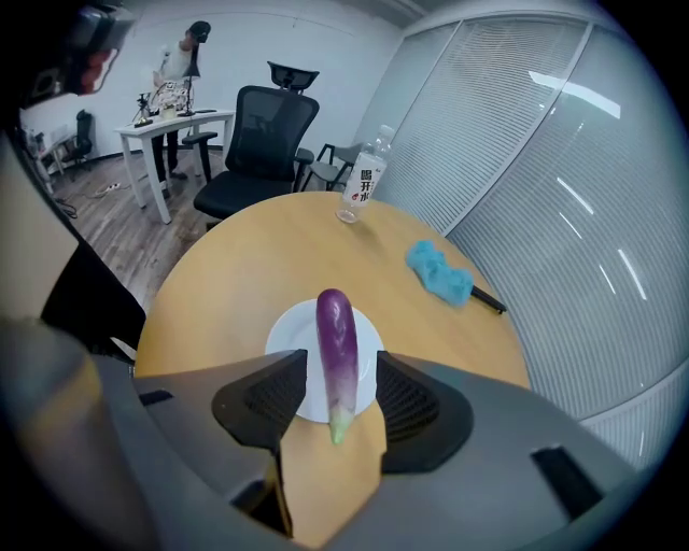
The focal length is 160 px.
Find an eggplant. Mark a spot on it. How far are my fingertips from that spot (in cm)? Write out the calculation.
Where the fingertips would meet: at (334, 349), depth ≈ 10.7 cm
Eggplant: at (336, 340), depth ≈ 16.8 cm
Forward = object depth − fingertip depth = 16.8 − 10.7 = 6.1 cm
Right of the fingertips ≈ -0.2 cm
Down from the fingertips ≈ 2.0 cm
Total distance = √(forward² + right² + down²) = √(6.1² + (-0.2)² + 2.0²) = 6.4 cm
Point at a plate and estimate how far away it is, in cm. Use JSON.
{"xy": [292, 340], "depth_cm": 18.5}
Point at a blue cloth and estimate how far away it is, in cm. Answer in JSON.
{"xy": [438, 270], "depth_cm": 37.7}
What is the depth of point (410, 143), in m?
1.04
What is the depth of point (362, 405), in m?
0.16
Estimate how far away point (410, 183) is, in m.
1.07
